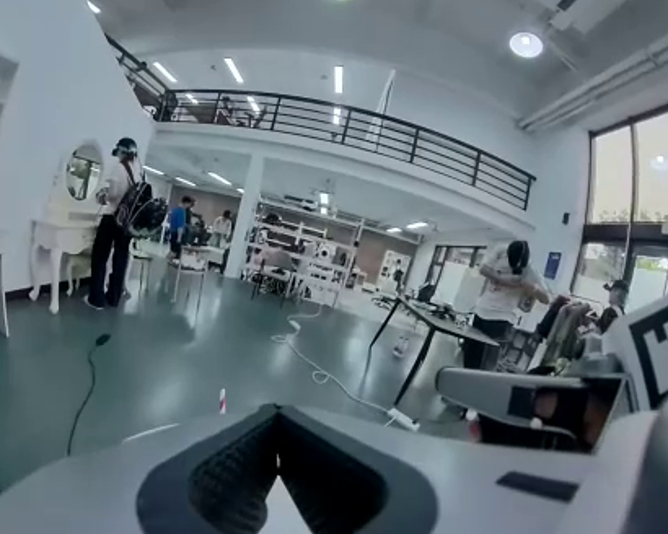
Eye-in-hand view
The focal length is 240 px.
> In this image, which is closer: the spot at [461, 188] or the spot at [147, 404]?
The spot at [147, 404]
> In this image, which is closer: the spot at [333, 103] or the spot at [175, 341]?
The spot at [175, 341]
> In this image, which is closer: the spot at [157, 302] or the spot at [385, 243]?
The spot at [157, 302]
